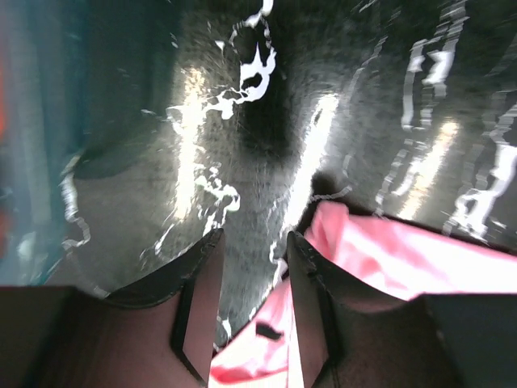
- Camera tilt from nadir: 28°
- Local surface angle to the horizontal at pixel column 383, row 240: 41°
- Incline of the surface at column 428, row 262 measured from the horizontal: 17°
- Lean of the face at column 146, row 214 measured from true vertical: 90°
